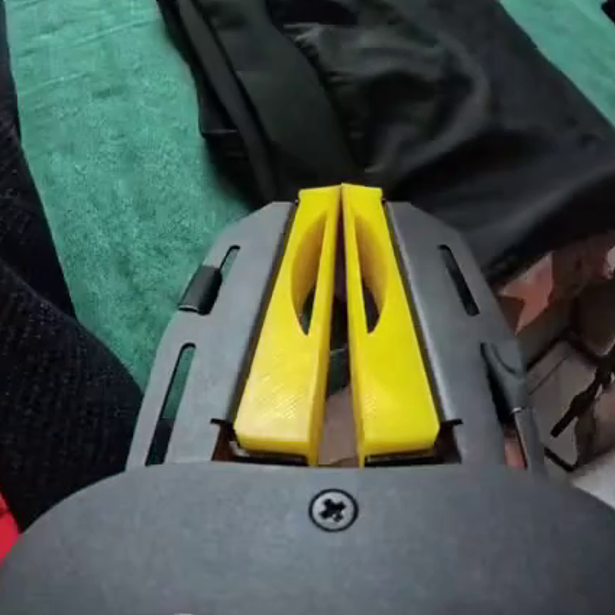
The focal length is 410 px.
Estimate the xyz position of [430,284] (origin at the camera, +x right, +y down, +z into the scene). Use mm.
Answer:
(27, -5, 89)

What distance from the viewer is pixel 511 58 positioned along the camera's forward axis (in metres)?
0.363

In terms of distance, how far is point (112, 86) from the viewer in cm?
28.6

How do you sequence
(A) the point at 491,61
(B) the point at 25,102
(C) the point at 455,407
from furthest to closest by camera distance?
(A) the point at 491,61
(B) the point at 25,102
(C) the point at 455,407

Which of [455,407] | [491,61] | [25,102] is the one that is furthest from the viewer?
[491,61]

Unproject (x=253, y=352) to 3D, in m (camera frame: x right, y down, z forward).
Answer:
(-0.011, 0.009, 0.082)

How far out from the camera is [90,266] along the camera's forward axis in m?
0.253

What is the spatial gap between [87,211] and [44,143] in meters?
0.076

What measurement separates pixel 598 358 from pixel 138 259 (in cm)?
88.7

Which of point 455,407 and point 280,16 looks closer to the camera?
point 455,407

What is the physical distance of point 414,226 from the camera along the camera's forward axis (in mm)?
102

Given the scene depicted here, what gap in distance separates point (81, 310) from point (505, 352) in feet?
0.821

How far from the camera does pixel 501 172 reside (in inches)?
12.55

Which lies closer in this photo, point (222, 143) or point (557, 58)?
point (222, 143)

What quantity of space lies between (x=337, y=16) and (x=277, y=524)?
408 millimetres

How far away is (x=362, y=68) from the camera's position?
0.299 metres

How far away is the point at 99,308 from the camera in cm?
24.8

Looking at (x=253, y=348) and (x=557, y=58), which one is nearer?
(x=253, y=348)

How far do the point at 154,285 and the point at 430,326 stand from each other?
218mm

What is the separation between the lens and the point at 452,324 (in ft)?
0.269

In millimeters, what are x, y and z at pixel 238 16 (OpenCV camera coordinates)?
(-70, -256, 300)

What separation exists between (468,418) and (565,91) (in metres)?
0.488

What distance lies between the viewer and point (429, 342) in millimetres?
80
